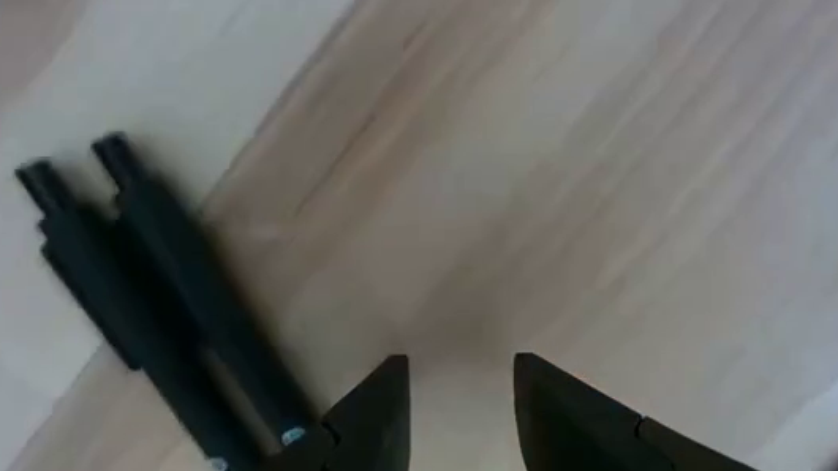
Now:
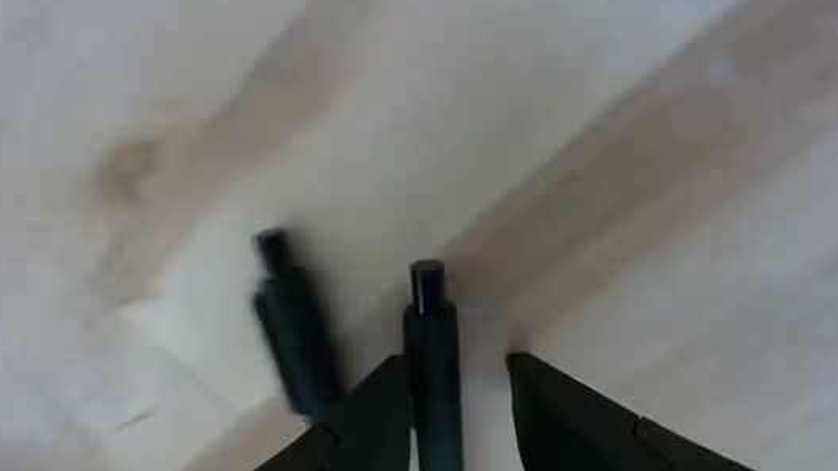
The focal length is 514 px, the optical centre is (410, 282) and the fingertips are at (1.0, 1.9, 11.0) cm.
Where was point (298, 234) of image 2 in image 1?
[73, 167]
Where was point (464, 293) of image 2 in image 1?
[240, 212]
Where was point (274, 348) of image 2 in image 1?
[81, 301]
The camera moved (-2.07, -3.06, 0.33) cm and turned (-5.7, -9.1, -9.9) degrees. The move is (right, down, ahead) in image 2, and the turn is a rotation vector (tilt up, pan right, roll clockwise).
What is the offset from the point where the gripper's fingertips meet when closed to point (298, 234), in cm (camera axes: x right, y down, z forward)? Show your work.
In image 1: (73, 167)
Lens distortion: small
With the camera's turn undone = (73, 167) rotated by (5.7, 9.1, 9.9) degrees = (198, 77)
Disparity in y = 77 − 234 = -157 px
Pixels from centre = 77 − 282 = -205 px
Depth = (focal length × move down − pixels from centre × move ahead) / disparity = (514 × (-3.06) − (-205) × 0.33) / (-157) = (-1572.84 − (-67.65)) / (-157) = -1505.19 / (-157) = 9.6 cm
Right of the camera = (x − centre x) × depth / focal length = (298 − 410) × 9.6 / 514 = -2.1 cm
Down from the camera = (y − centre y) × depth / focal length = (234 − 282) × 9.6 / 514 = -0.9 cm
Offset = (right, down, depth) − fingertips = (-2.1, -0.9, 9.6) − (1.0, 1.9, 11.0) = (-3.1, -2.8, -1.4) cm
If I closed now, would that point be between the fingertips? no
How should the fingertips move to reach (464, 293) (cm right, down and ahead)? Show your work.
In image 1: (240, 212)
Lens distortion: small
With the camera's turn undone = (240, 212) rotated by (5.7, 9.1, 9.9) degrees = (342, 142)
Disparity in y = 142 − 293 = -151 px
Pixels from centre = 142 − 282 = -140 px
Depth = (focal length × move down − pixels from centre × move ahead) / disparity = (514 × (-3.06) − (-140) × 0.33) / (-151) = (-1572.84 − (-46.2)) / (-151) = -1526.64 / (-151) = 10.1 cm
Right of the camera = (x − centre x) × depth / focal length = (464 − 410) × 10.1 / 514 = 1.1 cm
Down from the camera = (y − centre y) × depth / focal length = (293 − 282) × 10.1 / 514 = 0.2 cm
Offset = (right, down, depth) − fingertips = (1.1, 0.2, 10.1) − (1.0, 1.9, 11.0) = (0.1, -1.7, -0.9) cm
If I closed now, would that point be between the fingertips? no
